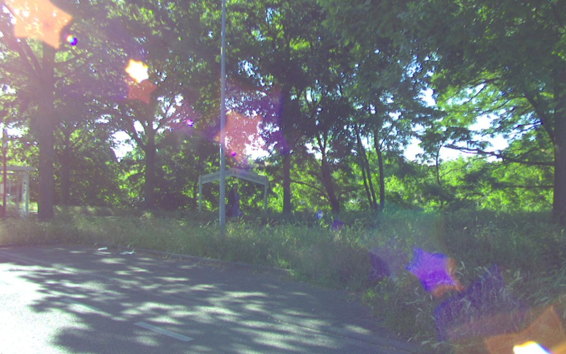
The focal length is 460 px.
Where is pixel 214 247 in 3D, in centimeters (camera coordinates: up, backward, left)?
(-153, -1029, 153)

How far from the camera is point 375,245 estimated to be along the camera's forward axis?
747 centimetres

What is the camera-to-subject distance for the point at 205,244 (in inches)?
402

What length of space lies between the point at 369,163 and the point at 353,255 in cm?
1586

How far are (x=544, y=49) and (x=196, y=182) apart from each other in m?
26.1

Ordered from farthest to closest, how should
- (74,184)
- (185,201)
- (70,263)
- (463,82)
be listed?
(74,184) → (185,201) → (463,82) → (70,263)

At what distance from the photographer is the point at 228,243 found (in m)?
9.56

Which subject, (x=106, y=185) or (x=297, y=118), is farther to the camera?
(x=106, y=185)

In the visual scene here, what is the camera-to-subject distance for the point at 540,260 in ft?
20.2

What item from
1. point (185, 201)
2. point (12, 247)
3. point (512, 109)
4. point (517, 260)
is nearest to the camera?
point (517, 260)

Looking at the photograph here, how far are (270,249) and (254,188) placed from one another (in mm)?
18370

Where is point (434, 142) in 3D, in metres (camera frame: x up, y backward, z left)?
(1.51, -21.00, -6.85)

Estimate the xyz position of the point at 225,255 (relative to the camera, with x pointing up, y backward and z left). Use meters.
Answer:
(-1.57, -9.49, 1.18)

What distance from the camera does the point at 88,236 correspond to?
1303 cm

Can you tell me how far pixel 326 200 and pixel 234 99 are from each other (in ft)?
30.2

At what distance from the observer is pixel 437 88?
24.4 m

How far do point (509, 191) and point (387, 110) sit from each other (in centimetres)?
791

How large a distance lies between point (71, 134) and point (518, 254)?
3182 cm

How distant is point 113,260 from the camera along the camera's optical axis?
33.2ft

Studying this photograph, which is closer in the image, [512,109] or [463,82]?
[463,82]

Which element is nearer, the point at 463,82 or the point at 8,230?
the point at 463,82

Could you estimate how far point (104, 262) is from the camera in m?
10.0

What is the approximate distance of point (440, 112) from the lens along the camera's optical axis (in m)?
24.4
